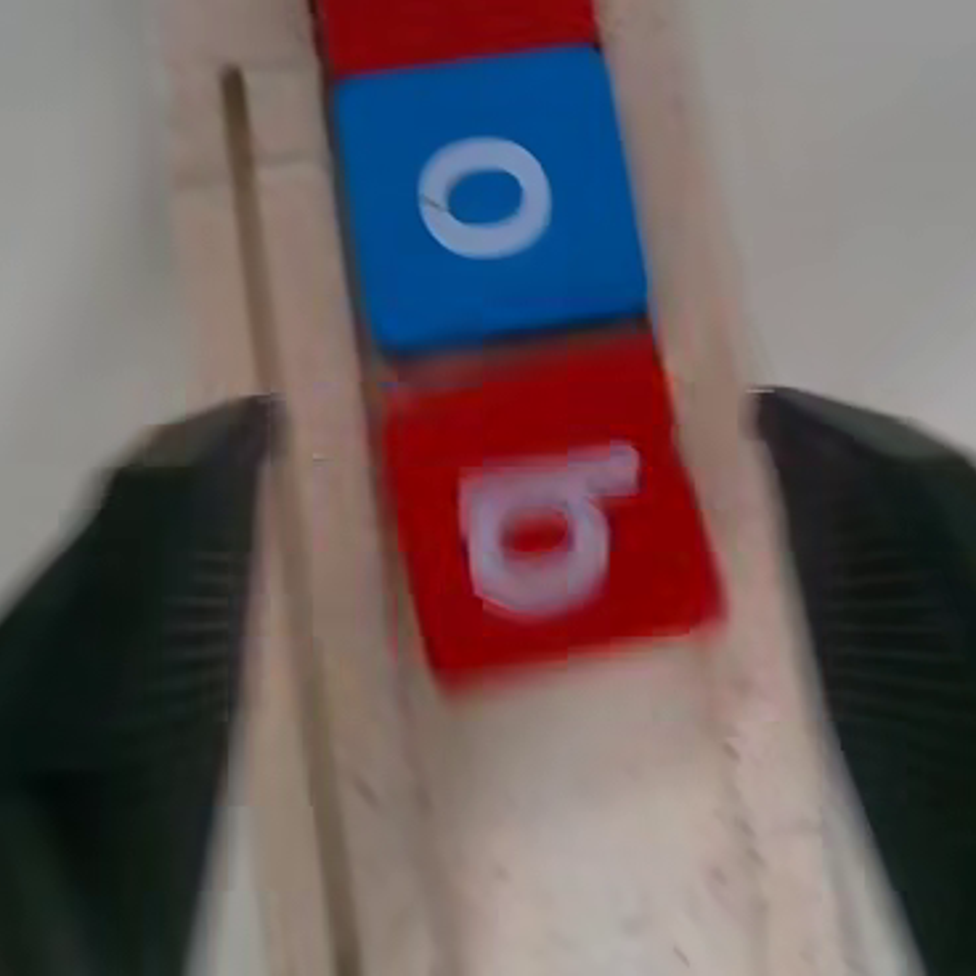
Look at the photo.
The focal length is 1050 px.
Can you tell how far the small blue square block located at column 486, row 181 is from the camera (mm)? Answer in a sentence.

Measured from the camera, the small blue square block located at column 486, row 181 is 109 mm away.

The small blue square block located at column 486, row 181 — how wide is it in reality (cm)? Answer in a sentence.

Width-wise, the small blue square block located at column 486, row 181 comes in at 2.9 cm.

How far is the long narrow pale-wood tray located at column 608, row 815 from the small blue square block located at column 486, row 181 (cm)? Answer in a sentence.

As the crow flies, the long narrow pale-wood tray located at column 608, row 815 to the small blue square block located at column 486, row 181 is 6.5 cm.

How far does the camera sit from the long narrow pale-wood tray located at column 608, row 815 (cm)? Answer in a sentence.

The camera is separated from the long narrow pale-wood tray located at column 608, row 815 by 10.5 cm.

